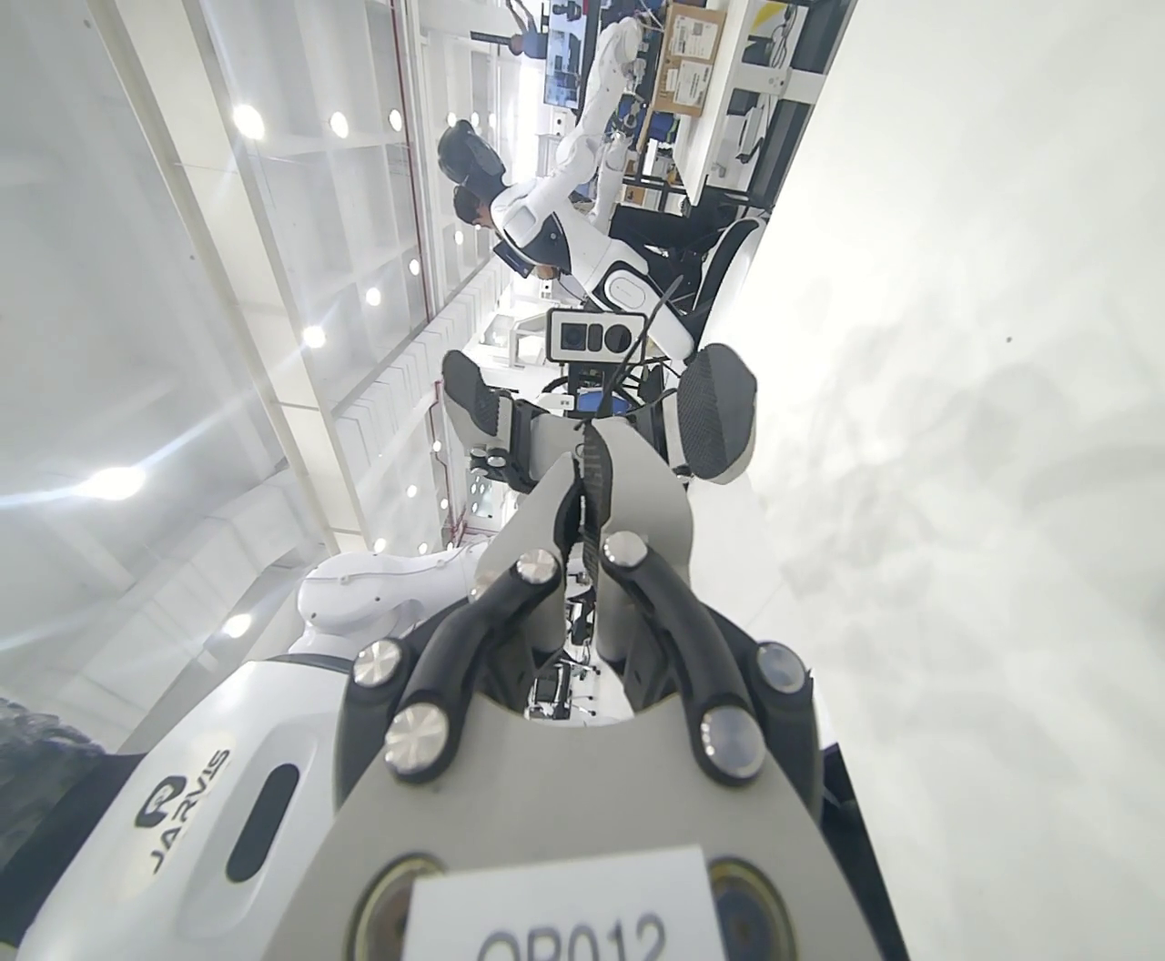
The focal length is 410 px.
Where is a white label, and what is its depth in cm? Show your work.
Position in the image: (624, 905)
Edge pixels: (410, 904), (713, 904)
Apparent span = 713 - 410 = 303 px
Actual span ~ 3.3 cm
Distance from the camera = focal length * actual span / apparent span = 410 * 3.3 / 303 = 4.5 cm
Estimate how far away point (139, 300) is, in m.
2.499
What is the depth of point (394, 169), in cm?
404.2
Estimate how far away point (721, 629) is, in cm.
8.1
